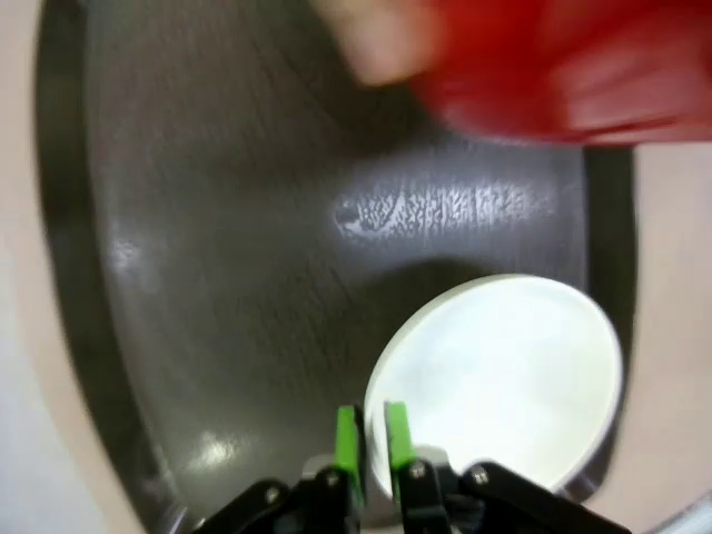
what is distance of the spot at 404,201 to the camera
The spot at 404,201 sits about 0.188 metres away.
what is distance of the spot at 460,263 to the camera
The spot at 460,263 sits about 0.198 metres away.
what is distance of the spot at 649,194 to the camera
The spot at 649,194 sits about 0.206 metres away.
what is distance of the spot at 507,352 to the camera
The spot at 507,352 sits about 0.154 metres away.
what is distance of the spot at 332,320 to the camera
The spot at 332,320 sits about 0.198 metres away.
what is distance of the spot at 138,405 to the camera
The spot at 138,405 sits about 0.193 metres away.
